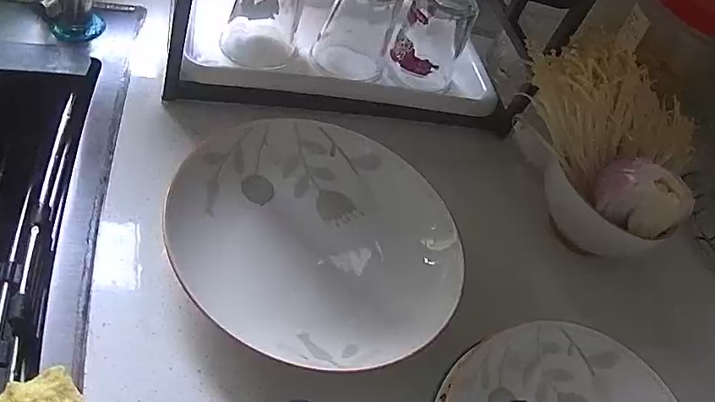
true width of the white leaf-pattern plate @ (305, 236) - 18.1 cm
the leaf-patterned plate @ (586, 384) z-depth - 38.9 cm
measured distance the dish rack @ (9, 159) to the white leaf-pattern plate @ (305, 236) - 26.7 cm
